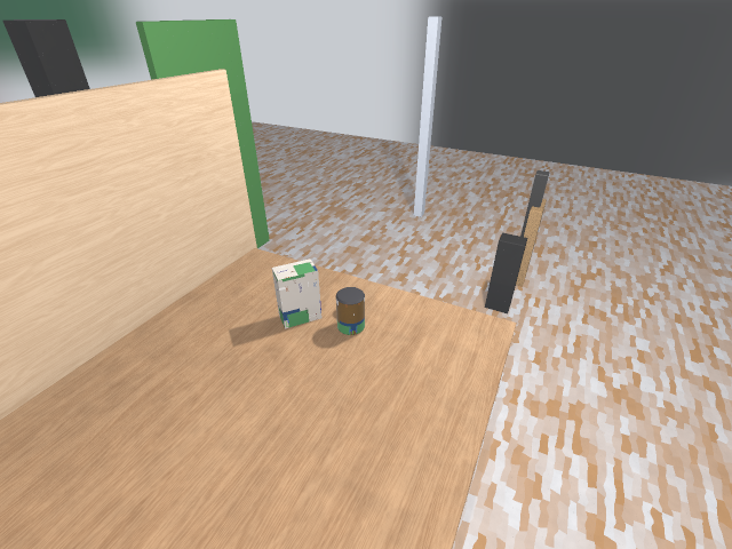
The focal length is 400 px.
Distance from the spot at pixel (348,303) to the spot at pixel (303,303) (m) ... 0.137 metres
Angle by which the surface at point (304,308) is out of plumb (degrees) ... 0 degrees
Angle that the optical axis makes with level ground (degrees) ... 34 degrees
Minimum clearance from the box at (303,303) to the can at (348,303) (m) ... 0.053 metres
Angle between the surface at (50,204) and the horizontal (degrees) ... 90 degrees
